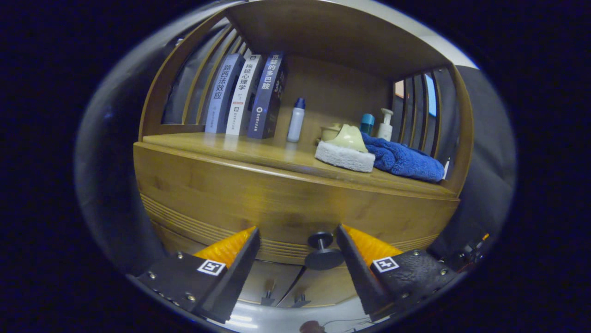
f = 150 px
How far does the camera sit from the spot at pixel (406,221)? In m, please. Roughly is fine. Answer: 0.15 m
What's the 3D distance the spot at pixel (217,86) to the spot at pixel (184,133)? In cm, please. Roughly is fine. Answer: 15 cm
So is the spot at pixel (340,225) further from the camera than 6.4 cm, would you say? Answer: Yes
